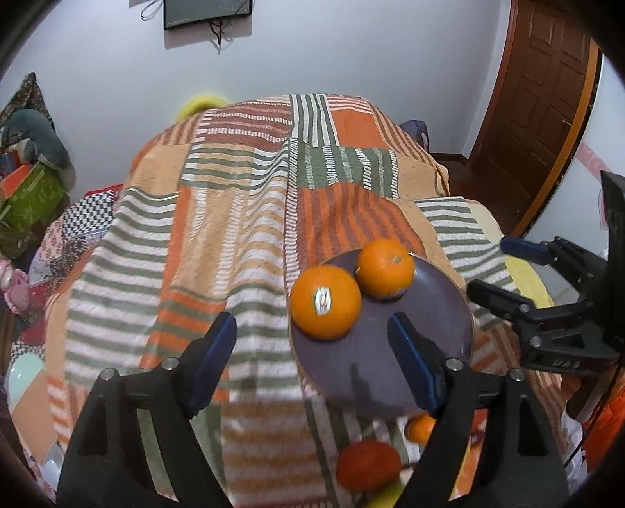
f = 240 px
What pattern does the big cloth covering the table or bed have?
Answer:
Patchwork of stripes
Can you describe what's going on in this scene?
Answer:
Black and blue robotic grippers reach over a dark plate holding two oranges, with more fruit lying nearby. The plate sits on a colourful striped patchwork cloth in a room with pale walls and a brown wooden door. Another black gripper comes in from the right, and a pile of assorted items sits on the left.
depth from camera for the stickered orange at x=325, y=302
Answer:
190 mm
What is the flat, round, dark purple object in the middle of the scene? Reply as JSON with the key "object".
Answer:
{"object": "plate"}
